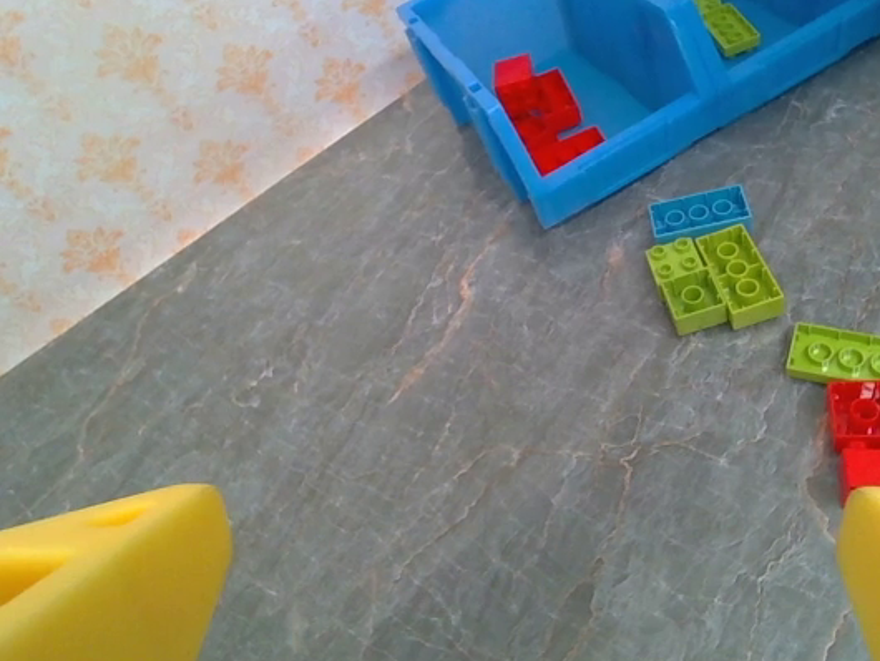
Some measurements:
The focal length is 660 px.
Which vertical direction in the image is the blue brick at pixel x=694, y=215 from the green brick at pixel x=824, y=354? Answer up or down.
up
Which way must the green brick at pixel x=824, y=354 move, left or right in the image, to line up with the gripper?
left
Please indicate whether the robot's gripper is to the left or right of the blue brick at pixel x=694, y=215 in the image.
left
